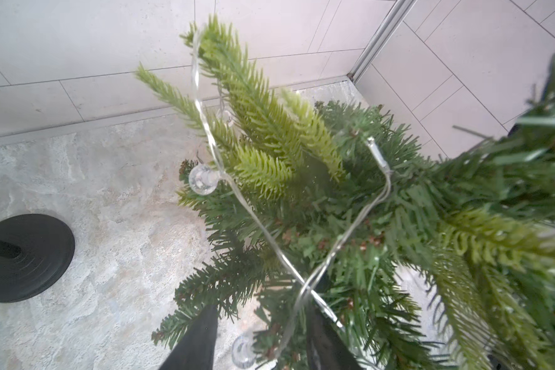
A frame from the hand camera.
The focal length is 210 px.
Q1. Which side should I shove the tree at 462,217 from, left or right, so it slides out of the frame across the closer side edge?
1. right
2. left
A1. 2

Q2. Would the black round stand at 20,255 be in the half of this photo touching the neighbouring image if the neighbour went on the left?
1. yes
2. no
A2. 1

